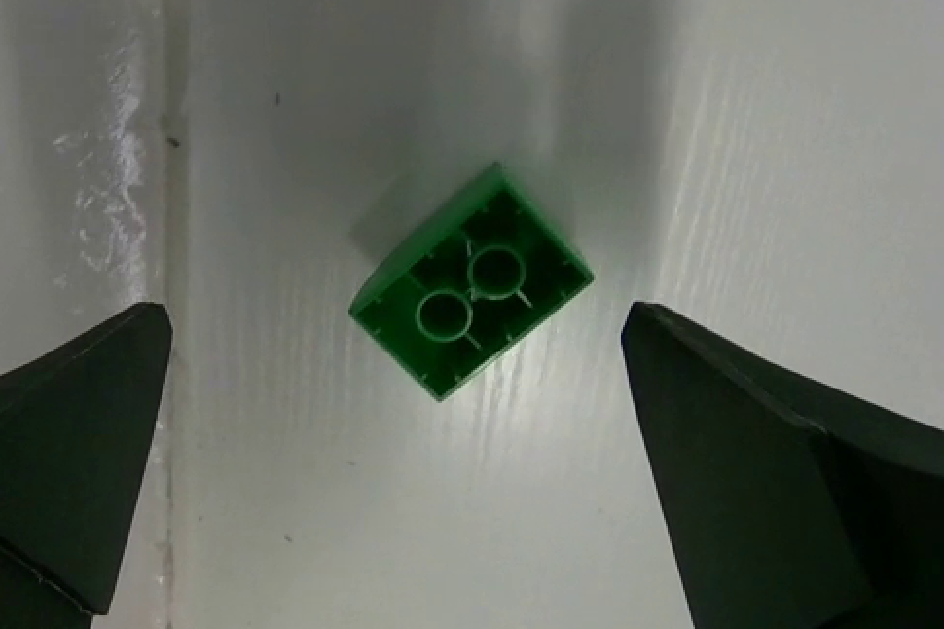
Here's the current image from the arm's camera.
> Find the left/right offset of the green studded lego plate at (483, 269) relative to the tips of the gripper. Answer in a sentence.
The left-right offset of the green studded lego plate at (483, 269) with respect to the end effector is 2.0 centimeters to the right.
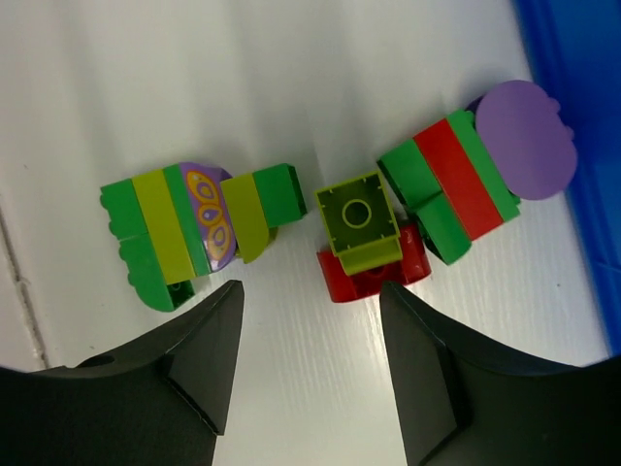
> Find the left/right offset of the yellow-green lego at (149, 184) relative to the tips of the gripper. Answer in a sentence.
The left-right offset of the yellow-green lego at (149, 184) with respect to the end effector is 8.9 centimeters to the left.
